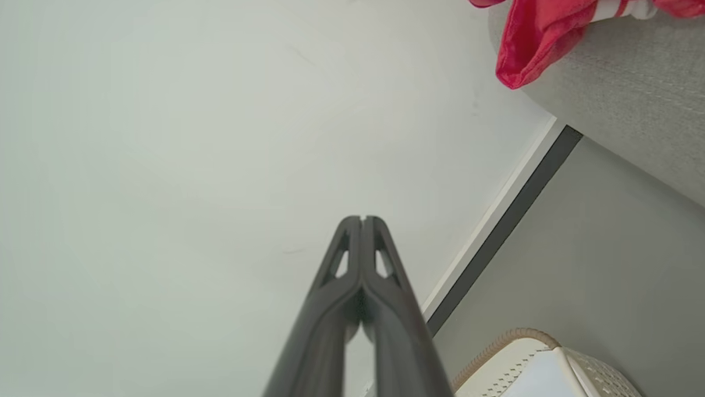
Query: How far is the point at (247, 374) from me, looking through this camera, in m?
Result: 0.820 m.
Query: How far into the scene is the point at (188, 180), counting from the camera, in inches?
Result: 23.2 in.
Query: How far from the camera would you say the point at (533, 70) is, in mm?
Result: 218 mm.
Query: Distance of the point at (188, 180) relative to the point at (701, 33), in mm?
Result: 596 mm.
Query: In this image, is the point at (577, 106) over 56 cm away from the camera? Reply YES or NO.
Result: NO.
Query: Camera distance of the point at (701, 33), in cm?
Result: 16.2 cm.
